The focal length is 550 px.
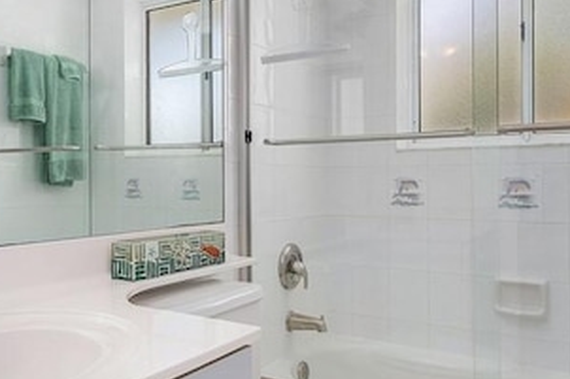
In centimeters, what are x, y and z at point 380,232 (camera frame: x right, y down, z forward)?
(35, 17, 220)

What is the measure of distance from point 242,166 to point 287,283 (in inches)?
19.1

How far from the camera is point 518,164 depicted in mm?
2098

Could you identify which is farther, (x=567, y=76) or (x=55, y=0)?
(x=567, y=76)

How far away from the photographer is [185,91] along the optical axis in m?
1.70

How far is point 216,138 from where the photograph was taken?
180 centimetres

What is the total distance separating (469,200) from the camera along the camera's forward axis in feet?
6.94

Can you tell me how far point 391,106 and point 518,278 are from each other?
2.47 feet

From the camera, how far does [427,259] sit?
2158 mm

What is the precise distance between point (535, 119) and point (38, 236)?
1.71 meters

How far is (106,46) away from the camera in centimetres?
139

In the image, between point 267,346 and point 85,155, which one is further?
point 267,346

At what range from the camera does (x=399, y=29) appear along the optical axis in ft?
6.78

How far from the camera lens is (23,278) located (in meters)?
1.07

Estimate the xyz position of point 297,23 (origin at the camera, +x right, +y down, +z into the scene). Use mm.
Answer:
(34, -622, 2082)

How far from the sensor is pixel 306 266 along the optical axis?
6.95ft

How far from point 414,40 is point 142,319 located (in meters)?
1.55

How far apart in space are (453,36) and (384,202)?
645mm

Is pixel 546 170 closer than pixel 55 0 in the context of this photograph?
No

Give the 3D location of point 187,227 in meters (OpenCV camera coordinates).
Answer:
(-0.30, 0.11, 1.63)

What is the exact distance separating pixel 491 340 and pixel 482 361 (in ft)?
0.33
